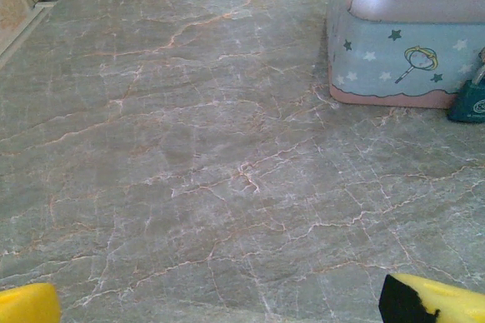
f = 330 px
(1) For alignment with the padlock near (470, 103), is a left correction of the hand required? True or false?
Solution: False
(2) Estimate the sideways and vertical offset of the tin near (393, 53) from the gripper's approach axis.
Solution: Right 101 millimeters and up 51 millimeters
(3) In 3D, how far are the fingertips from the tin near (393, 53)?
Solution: 174 millimeters
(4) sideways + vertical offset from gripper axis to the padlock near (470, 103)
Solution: Right 151 millimeters and up 23 millimeters
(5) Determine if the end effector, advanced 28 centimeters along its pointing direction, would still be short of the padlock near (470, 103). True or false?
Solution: False
